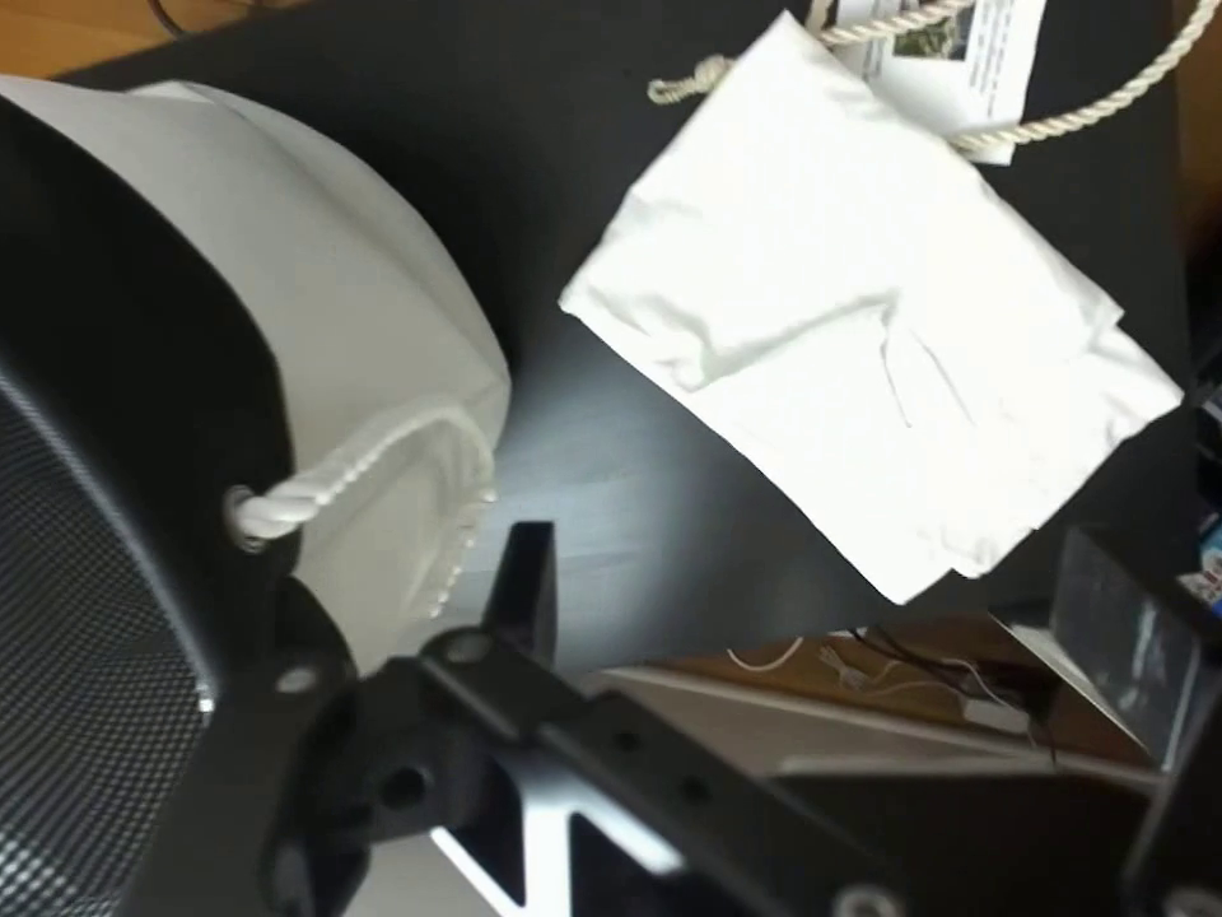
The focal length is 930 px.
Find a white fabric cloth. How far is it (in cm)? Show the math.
Pixel: (816, 282)
Endpoints: (668, 148), (1064, 502)
Apparent size = sqrt((1064 - 668)**2 + (502 - 148)**2) = 531 px
True size ~ 38.2 cm
Depth = focal length * true size / apparent size = 930 * 38.2 / 531 = 66.9 cm
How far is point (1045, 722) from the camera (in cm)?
119.2
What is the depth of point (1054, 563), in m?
0.718
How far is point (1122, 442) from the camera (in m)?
0.683
